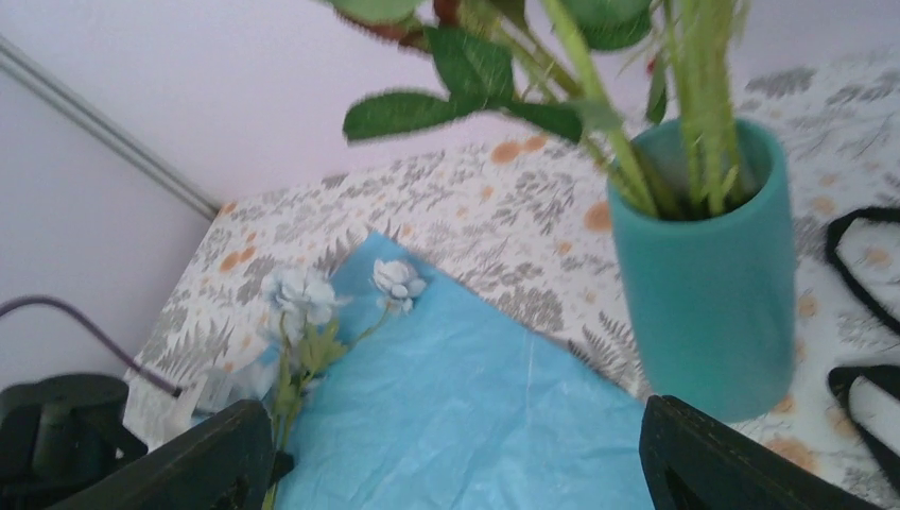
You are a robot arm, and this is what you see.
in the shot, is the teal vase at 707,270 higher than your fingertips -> Yes.
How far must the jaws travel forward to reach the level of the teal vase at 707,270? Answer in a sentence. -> The fingertips would draw even with the teal vase at 707,270 after a forward move of 10.4 centimeters.
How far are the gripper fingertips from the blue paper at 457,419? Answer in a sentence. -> From the fingertips, the distance to the blue paper at 457,419 comes to 34.1 centimeters.
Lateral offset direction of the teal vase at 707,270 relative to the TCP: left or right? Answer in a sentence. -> The lateral correction needed for the teal vase at 707,270 is to the right.
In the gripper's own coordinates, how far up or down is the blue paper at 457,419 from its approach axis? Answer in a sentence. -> The gripper's vertical error to the blue paper at 457,419, expressed in its own frame, is 24.0 centimeters down.
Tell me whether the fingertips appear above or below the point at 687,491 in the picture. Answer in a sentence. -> In the picture, the fingertips are above the point at 687,491.
